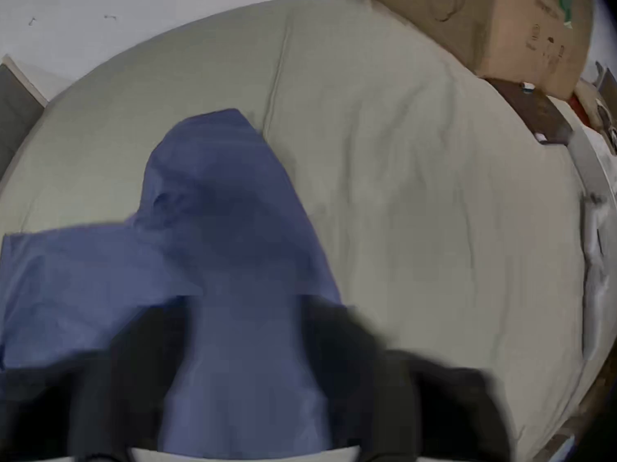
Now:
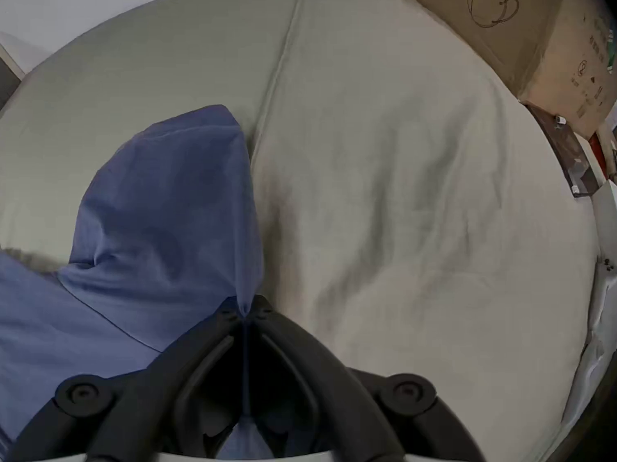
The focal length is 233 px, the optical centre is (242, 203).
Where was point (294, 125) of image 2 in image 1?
[291, 117]
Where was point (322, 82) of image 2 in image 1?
[309, 86]
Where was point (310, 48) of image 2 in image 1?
[299, 61]
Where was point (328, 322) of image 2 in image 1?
[325, 234]
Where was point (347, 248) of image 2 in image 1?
[332, 187]
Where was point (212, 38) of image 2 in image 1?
[224, 61]
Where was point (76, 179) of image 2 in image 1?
[131, 172]
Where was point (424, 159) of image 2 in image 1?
[386, 127]
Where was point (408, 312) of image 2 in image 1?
[384, 225]
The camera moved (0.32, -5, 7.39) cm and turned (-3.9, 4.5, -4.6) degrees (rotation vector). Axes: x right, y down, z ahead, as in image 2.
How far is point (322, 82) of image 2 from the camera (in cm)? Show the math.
Same point in image 1: (309, 86)
Lens distortion: too large to triangulate
Depth by eye ≈ 19.4 cm
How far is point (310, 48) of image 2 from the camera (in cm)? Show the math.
Same point in image 1: (299, 61)
Lens distortion: too large to triangulate
Depth by eye ≈ 22.4 cm
